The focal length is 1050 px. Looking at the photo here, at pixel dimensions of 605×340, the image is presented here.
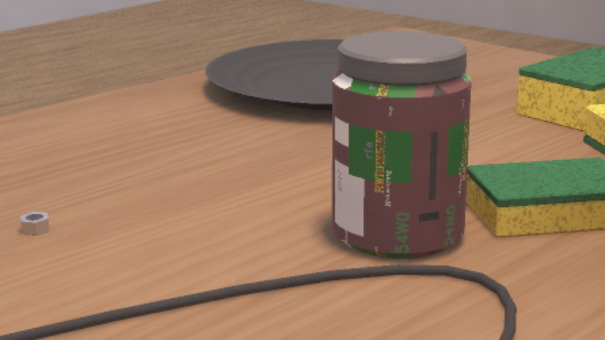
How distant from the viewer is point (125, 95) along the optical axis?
3.010 feet

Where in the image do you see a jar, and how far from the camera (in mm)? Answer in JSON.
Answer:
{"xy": [400, 142], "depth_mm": 566}

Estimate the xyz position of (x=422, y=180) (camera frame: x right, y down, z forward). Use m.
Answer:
(0.065, 0.006, 0.575)

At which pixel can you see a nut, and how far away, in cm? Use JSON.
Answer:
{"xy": [34, 224], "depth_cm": 62.6}

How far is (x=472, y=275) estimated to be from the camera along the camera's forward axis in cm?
56.5

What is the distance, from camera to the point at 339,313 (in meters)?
0.535

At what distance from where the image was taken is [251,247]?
0.612 metres

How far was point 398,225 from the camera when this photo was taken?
1.911 ft

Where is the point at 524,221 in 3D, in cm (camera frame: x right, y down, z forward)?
(13.0, 3.0, 62.0)

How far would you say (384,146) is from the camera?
569 millimetres

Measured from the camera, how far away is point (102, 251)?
60.7 centimetres

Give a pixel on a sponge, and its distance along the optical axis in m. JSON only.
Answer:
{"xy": [579, 84], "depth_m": 0.803}

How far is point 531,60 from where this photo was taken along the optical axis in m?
1.029

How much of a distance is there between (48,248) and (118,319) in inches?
4.18
